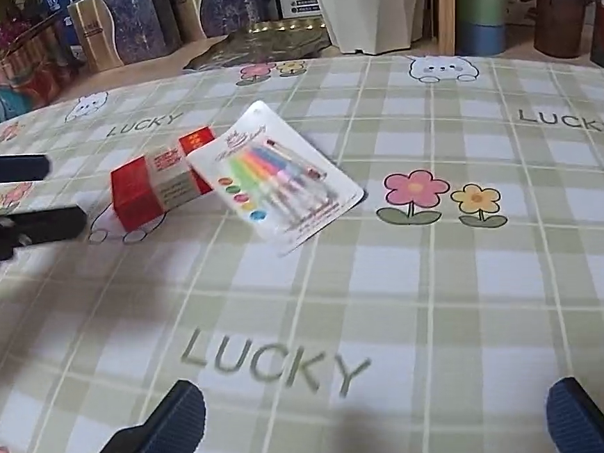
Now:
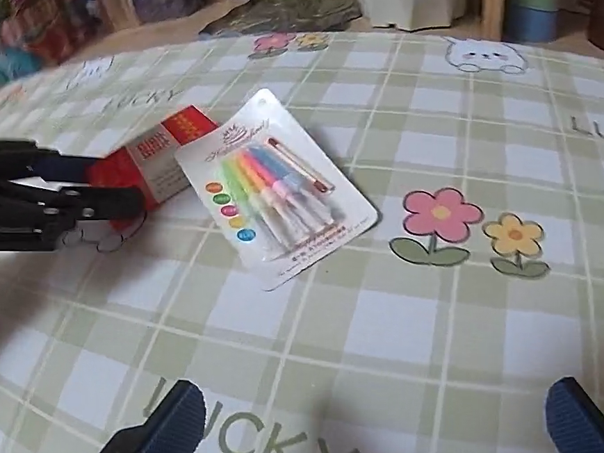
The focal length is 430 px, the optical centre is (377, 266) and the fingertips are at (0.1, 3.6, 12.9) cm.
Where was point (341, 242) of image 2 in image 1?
[337, 214]
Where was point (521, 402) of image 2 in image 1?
[498, 315]
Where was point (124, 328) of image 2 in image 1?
[158, 297]
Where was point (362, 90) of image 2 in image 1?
[340, 103]
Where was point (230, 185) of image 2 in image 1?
[239, 178]
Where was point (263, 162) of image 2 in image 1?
[265, 158]
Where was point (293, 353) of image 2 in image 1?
[308, 296]
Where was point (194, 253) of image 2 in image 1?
[214, 236]
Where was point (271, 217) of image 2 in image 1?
[278, 198]
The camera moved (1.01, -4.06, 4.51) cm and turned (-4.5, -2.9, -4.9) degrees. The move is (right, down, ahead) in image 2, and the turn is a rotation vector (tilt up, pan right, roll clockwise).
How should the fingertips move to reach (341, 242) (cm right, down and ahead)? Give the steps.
Same point in image 1: (337, 214)
Lens distortion: small
Corrected for the turn = (337, 214) rotated by (4.5, 2.9, 4.9) degrees = (365, 177)
Parallax in y = 177 - 242 = -65 px
Pixels from centre = 177 - 266 = -89 px
Depth = (focal length * move down - pixels from centre * move ahead) / parallax = (430 * (-4.06) - (-89) * 4.51) / (-65) = (-1745.8 - (-401.39)) / (-65) = -1344.41 / (-65) = 20.7 cm
Right of the camera = (x - centre x) * depth / focal length = (341 - 377) * 20.7 / 430 = -1.7 cm
Down from the camera = (y - centre y) * depth / focal length = (242 - 266) * 20.7 / 430 = -1.2 cm
From the fingertips = (right, down, depth) - fingertips = (-1.7, -1.2, 20.7) - (0.1, 3.6, 12.9) = (-1.8, -4.8, 7.8) cm
Between the fingers? no
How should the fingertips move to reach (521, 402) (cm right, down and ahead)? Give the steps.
Same point in image 1: (498, 315)
Lens distortion: too large to triangulate
Depth ~ 15.6 cm
Right of the camera ~ 5.7 cm
Down from the camera ~ 5.4 cm
From the fingertips = (right, down, depth) - fingertips = (5.7, 5.4, 15.6) - (0.1, 3.6, 12.9) = (5.6, 1.8, 2.7) cm
Between the fingers? no
